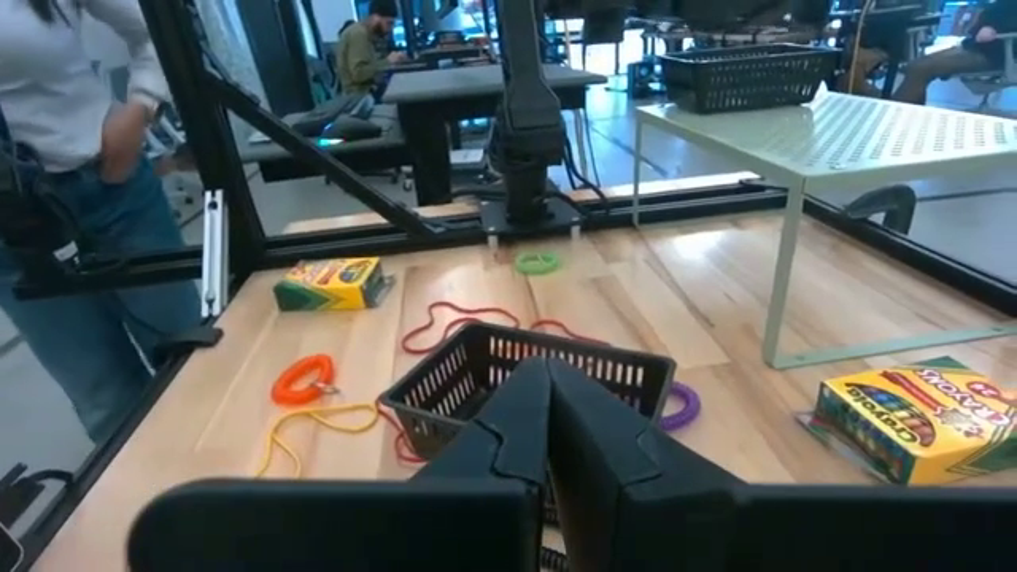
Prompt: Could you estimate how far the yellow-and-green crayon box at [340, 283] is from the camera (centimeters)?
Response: It's roughly 53.8 centimeters from the lens.

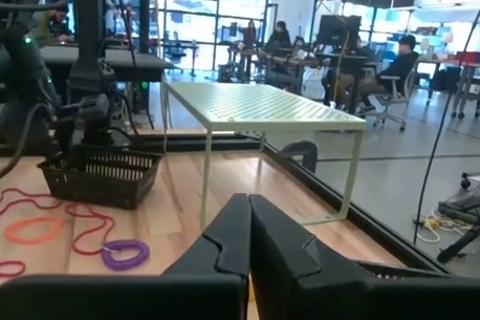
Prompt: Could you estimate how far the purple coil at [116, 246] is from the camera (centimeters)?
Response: It's roughly 40.4 centimeters from the lens.

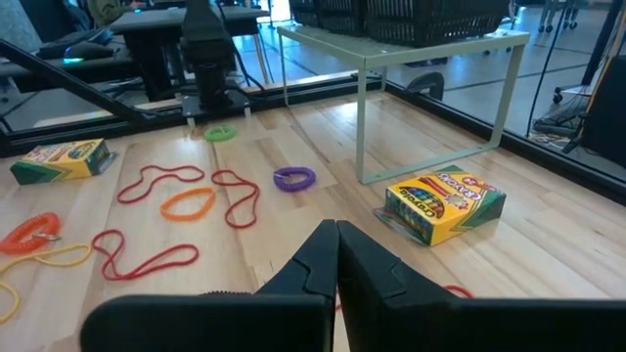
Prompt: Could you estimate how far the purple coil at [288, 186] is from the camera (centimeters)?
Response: It's roughly 39.5 centimeters from the lens.

